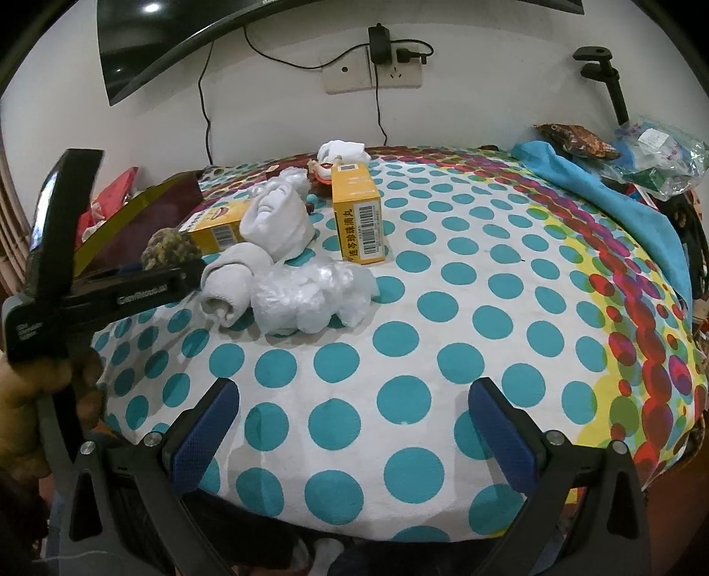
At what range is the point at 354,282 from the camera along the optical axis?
0.143 m

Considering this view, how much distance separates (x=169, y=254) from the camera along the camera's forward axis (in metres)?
0.179

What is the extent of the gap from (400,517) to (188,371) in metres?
0.143

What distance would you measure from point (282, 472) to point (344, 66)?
0.539 meters

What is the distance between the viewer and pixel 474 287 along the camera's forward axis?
162 mm

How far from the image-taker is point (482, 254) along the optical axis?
0.184 meters

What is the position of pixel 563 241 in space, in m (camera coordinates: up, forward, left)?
(0.052, 0.184, -0.184)

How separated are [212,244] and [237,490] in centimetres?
21.8

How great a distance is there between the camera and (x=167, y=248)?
0.179m

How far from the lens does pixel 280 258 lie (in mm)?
207

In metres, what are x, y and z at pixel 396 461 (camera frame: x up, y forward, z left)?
(-0.066, 0.098, -0.018)

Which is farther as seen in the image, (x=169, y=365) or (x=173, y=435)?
(x=169, y=365)

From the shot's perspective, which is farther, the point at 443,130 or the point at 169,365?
the point at 443,130

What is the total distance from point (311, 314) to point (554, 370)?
0.431 feet

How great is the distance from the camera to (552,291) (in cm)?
14.8

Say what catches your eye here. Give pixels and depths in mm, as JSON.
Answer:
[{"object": "ball", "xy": [170, 247], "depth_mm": 181}]

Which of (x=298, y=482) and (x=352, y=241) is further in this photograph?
(x=352, y=241)

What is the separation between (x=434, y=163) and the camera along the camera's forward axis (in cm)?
34.4
